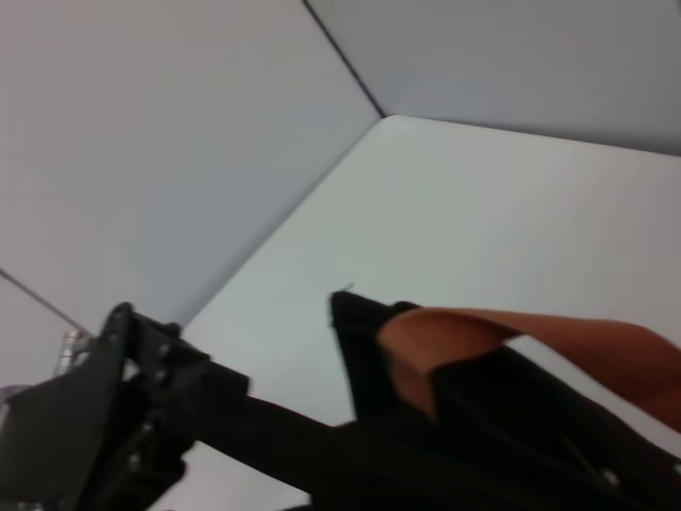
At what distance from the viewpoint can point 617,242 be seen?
0.445m

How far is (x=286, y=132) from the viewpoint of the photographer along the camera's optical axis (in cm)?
72.6

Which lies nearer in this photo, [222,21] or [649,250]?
[649,250]

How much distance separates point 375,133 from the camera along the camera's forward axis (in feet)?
2.471

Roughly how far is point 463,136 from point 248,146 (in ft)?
0.760

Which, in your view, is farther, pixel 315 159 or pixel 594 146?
pixel 315 159

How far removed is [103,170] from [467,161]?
1.140 feet

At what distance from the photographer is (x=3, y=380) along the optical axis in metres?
0.635

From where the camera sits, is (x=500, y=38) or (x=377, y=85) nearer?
(x=500, y=38)

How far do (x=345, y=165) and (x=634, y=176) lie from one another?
0.348 m

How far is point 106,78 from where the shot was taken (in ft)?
1.958

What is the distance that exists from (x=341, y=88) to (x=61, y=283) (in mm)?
369

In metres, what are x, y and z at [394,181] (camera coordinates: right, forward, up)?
(0.048, 0.663, 0.078)

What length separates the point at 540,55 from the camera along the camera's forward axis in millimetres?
500

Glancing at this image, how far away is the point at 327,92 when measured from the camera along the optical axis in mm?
740

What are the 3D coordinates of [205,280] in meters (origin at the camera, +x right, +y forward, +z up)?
(-0.160, 0.728, -0.027)

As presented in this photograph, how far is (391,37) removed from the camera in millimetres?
637

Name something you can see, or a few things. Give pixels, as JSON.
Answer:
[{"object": "brown strap", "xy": [543, 329]}]
